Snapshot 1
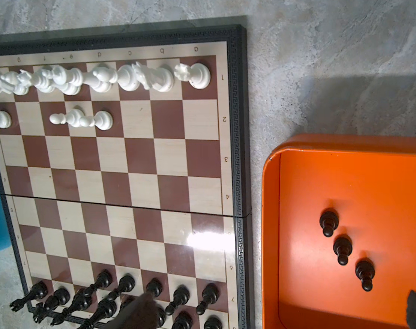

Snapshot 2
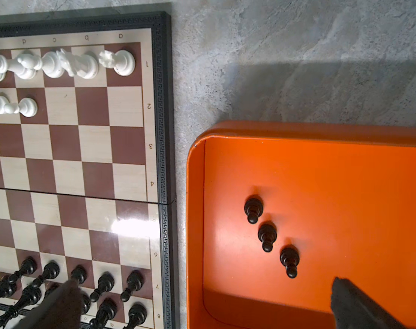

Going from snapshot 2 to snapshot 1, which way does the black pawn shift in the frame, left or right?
Right.
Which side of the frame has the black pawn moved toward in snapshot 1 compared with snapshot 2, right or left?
Right.
